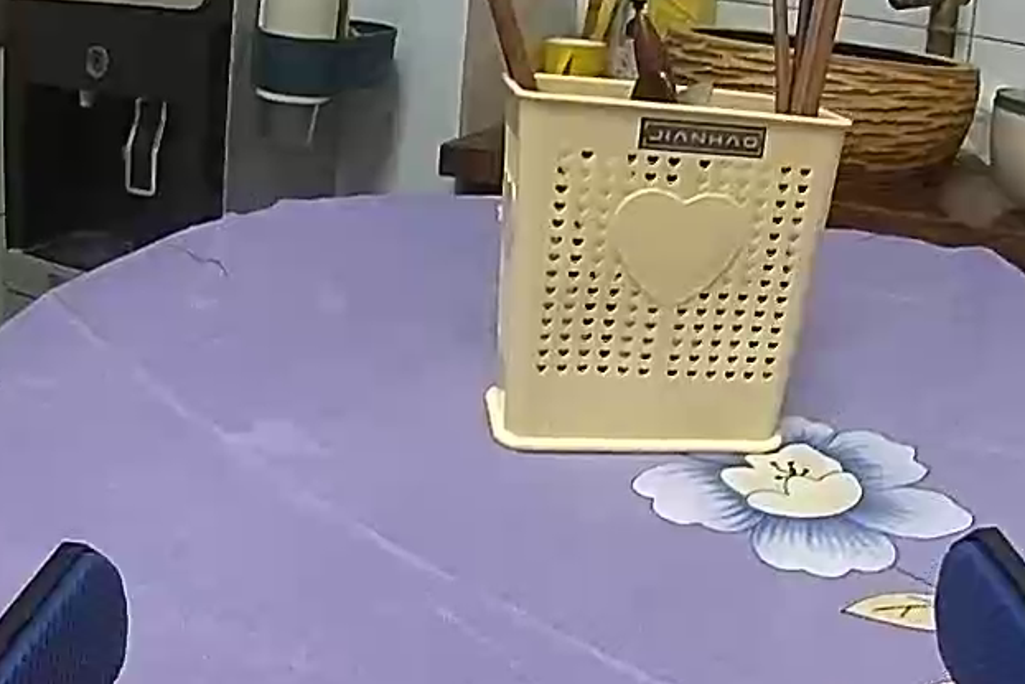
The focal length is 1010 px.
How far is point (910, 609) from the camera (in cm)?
33.1
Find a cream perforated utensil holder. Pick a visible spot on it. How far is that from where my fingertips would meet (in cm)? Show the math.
Where the fingertips would meet: at (532, 518), depth ≈ 13.1 cm
Cream perforated utensil holder: at (659, 234), depth ≈ 40.9 cm
Forward = object depth − fingertip depth = 40.9 − 13.1 = 27.8 cm
Right of the fingertips ≈ 5.1 cm
Down from the fingertips ≈ -4.3 cm
Distance = √(forward² + right² + down²) = √(27.8² + 5.1² + (-4.3)²) = 28.6 cm
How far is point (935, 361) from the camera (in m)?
0.559
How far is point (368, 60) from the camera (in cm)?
106.5
